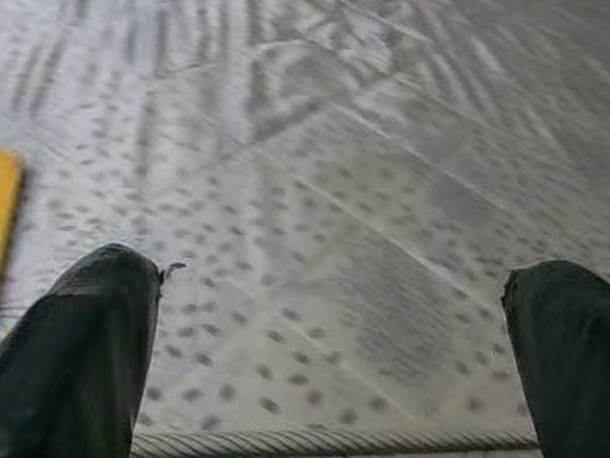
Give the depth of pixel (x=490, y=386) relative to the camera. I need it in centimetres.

30.9 centimetres

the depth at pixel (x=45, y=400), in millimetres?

60 millimetres

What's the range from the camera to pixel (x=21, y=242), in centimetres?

30.1 centimetres

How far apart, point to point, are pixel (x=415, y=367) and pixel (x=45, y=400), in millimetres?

266 millimetres

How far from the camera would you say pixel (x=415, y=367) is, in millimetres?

306 millimetres

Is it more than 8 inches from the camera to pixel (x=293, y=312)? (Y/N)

Y

